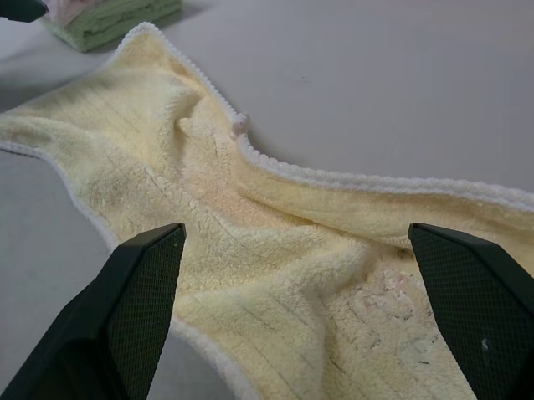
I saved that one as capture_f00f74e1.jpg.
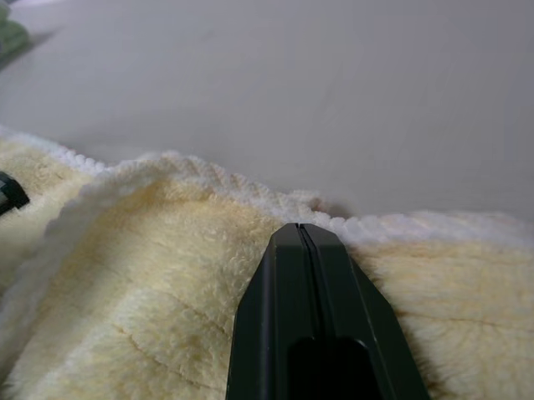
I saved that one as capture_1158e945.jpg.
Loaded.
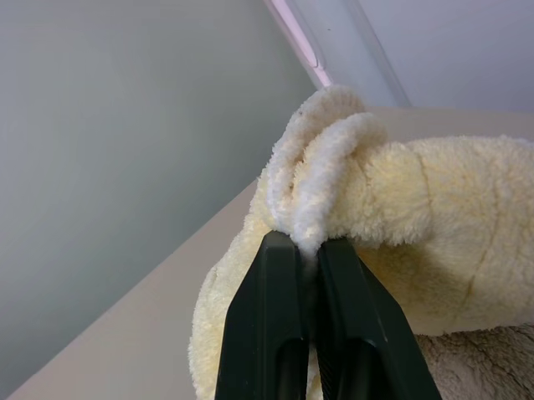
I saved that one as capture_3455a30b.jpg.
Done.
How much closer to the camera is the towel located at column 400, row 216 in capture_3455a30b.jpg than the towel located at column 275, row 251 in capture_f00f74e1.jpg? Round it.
12 cm
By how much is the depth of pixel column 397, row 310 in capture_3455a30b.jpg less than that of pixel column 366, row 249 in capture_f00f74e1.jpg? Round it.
13 cm
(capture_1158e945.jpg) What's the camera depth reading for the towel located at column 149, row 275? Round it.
around 9 cm
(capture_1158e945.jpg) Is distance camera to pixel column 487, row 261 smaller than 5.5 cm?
no
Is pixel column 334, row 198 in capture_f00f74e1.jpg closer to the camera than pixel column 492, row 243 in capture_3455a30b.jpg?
no
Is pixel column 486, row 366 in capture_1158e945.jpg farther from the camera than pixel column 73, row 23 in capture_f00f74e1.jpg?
no
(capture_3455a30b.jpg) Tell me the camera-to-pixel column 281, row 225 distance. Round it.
around 8 cm
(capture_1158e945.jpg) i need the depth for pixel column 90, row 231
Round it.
around 10 cm
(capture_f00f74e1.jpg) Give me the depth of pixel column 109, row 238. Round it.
around 22 cm
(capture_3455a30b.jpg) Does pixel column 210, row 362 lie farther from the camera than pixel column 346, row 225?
yes
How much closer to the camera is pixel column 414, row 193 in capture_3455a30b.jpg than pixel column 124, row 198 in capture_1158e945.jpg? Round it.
3 cm
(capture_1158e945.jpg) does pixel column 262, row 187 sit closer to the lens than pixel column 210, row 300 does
no
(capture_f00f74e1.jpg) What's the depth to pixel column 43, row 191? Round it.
around 25 cm
